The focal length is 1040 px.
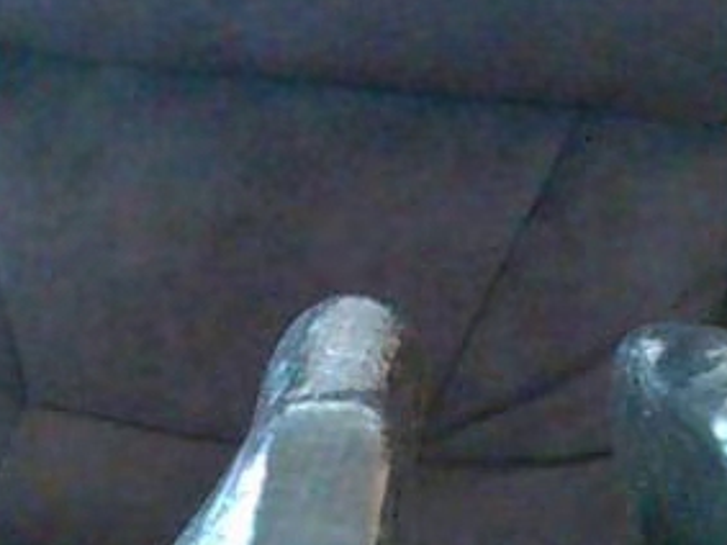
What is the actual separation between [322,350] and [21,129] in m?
0.50

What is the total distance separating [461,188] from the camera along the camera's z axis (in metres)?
0.51

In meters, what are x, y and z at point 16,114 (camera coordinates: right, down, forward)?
(-0.179, -0.082, 0.542)

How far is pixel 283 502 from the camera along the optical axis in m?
0.06

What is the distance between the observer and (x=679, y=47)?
473 mm

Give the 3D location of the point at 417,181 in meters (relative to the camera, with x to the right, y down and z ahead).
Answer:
(0.027, -0.044, 0.506)

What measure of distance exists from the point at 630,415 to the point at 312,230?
1.398 feet

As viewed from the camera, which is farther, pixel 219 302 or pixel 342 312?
pixel 219 302

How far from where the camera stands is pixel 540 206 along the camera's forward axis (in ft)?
1.65

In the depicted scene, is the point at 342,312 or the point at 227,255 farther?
the point at 227,255

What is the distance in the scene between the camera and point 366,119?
510mm

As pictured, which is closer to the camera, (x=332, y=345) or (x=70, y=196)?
(x=332, y=345)

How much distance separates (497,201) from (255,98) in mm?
130

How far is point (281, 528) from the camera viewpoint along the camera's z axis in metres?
0.06

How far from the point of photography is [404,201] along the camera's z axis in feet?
1.66

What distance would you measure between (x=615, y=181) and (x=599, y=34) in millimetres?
70

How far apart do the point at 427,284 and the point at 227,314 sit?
102 millimetres

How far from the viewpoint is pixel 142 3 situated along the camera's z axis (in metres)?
0.51

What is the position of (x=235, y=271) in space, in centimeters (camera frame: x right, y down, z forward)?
(-6.3, -0.1, 51.8)

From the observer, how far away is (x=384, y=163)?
0.51 metres

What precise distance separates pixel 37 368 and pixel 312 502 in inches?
20.22
